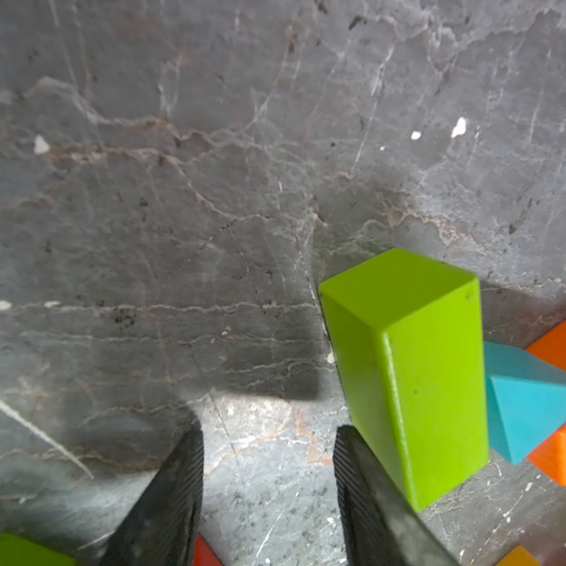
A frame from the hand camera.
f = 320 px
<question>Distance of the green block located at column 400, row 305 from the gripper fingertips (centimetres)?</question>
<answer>5.8</answer>
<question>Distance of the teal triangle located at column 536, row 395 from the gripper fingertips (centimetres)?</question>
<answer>7.8</answer>
